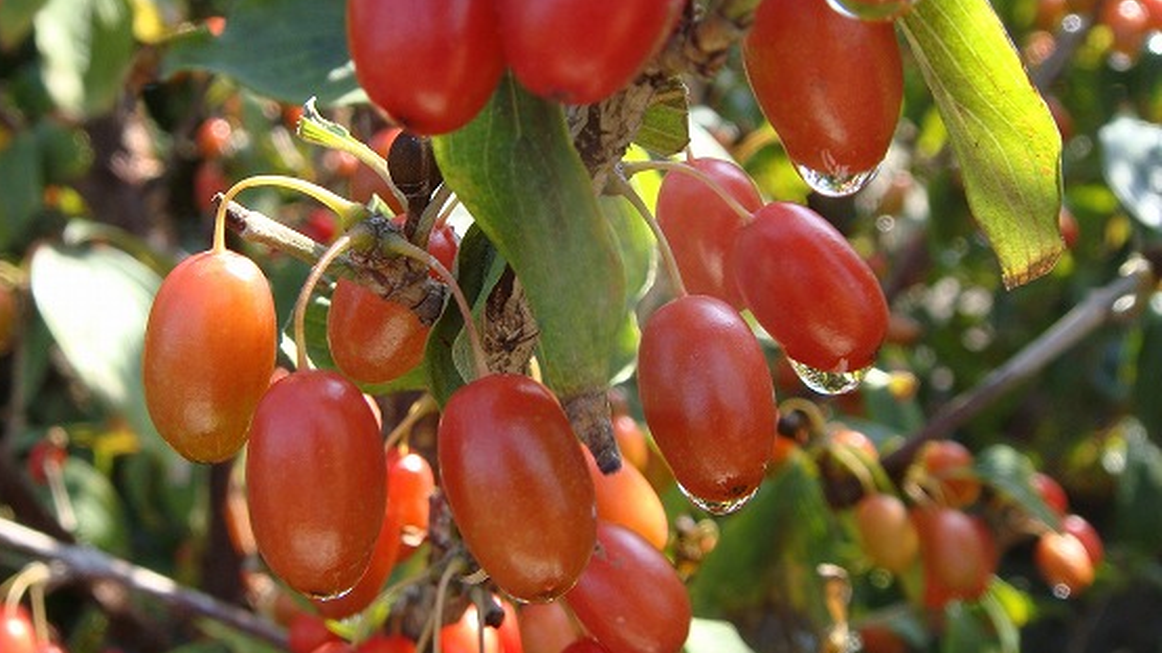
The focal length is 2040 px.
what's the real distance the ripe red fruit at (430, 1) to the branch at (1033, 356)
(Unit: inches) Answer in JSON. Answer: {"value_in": 6.4}
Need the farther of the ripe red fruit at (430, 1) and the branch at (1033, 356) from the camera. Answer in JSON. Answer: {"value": "branch"}
